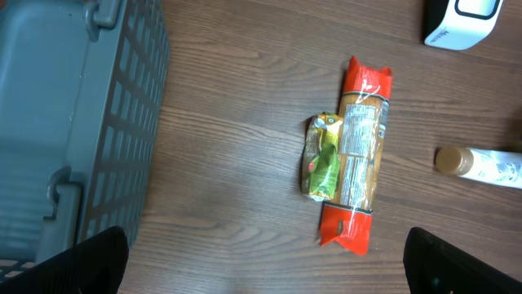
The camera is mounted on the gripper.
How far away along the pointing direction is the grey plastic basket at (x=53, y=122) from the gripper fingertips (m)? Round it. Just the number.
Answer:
0.30
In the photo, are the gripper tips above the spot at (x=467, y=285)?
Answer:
yes
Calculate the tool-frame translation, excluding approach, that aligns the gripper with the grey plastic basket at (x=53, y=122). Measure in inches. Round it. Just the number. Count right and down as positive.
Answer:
(-12, 3)
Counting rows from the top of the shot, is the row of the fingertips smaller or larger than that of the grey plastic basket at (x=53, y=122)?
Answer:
larger
